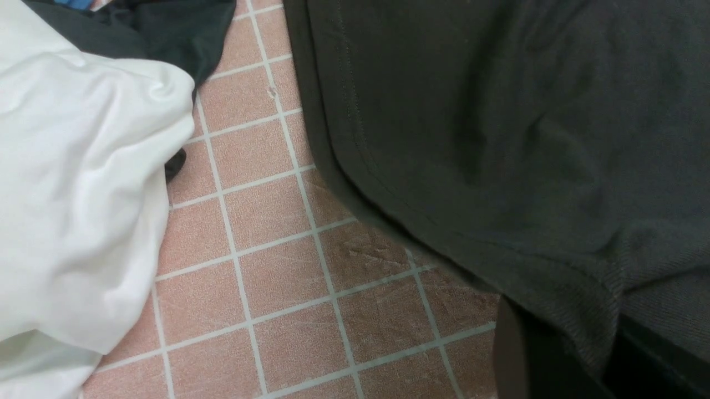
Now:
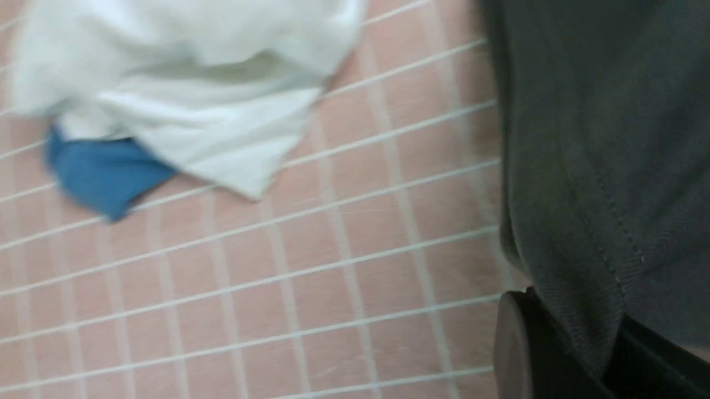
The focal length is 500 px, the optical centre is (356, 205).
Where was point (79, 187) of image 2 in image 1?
out of view
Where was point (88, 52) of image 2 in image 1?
out of view
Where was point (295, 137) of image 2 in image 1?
out of view
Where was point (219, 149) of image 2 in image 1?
out of view
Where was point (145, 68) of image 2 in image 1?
out of view
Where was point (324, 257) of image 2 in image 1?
out of view
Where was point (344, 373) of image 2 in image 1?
out of view
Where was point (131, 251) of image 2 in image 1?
out of view
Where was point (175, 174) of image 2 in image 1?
out of view
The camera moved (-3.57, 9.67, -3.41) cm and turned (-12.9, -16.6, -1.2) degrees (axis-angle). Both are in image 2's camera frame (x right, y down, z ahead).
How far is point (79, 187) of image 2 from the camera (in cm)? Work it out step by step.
Same point in image 1: out of view, so can't triangulate
Estimated depth ≈ 38.7 cm
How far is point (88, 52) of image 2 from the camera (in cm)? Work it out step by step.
Same point in image 1: out of view, so can't triangulate
Estimated depth ≈ 31.3 cm
